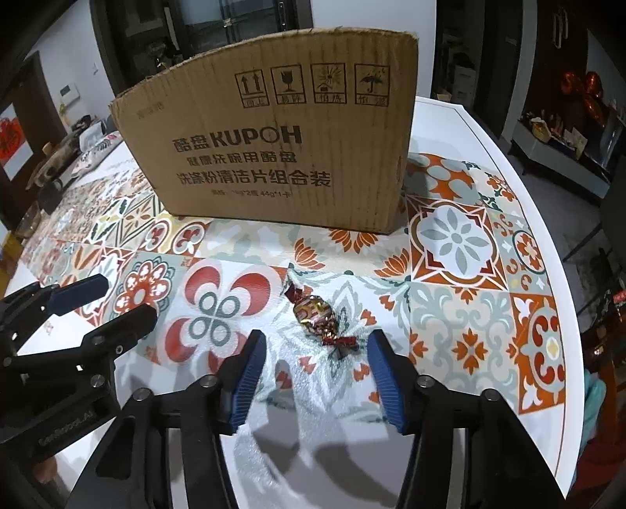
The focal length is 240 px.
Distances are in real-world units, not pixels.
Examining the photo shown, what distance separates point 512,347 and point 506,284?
5.3 cm

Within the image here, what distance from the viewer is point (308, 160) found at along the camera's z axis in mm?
140

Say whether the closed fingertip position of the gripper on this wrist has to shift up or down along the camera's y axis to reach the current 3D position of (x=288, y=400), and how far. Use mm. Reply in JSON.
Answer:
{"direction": "down", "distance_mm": 42}

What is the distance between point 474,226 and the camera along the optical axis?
0.187 m

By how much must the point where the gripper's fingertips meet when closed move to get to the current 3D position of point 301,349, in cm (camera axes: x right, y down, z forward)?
(-1.1, 1.4, 1.6)

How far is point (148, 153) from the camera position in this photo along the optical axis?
150 mm

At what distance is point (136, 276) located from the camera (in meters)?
0.191

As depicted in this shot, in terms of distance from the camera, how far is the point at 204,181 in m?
0.174

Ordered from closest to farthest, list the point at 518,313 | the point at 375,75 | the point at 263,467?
1. the point at 375,75
2. the point at 263,467
3. the point at 518,313

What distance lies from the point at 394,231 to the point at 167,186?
210 millimetres

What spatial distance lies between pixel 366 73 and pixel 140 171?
1.413 ft

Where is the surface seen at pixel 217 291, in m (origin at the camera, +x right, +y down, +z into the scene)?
(-0.076, 0.017, 0.174)

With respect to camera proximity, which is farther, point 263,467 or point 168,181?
point 168,181

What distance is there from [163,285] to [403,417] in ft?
0.672

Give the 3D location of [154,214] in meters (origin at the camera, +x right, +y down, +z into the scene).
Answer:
(-0.199, -0.068, 0.242)

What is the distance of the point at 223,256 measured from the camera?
192mm

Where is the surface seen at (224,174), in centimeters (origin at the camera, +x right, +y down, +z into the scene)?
(-7.0, -7.1, 16.3)

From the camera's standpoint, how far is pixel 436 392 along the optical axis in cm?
6.9

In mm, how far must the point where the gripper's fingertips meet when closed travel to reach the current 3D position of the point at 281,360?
34

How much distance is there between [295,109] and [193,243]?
0.154m

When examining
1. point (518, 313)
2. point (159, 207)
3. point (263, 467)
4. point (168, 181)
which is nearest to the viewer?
point (263, 467)

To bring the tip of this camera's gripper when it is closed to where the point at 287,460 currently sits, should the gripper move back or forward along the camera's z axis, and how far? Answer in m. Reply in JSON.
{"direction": "back", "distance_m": 0.021}

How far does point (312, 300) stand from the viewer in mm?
145

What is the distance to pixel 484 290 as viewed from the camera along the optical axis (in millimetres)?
153

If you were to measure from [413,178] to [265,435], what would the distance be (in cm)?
26.0

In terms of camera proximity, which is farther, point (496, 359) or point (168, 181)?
point (168, 181)
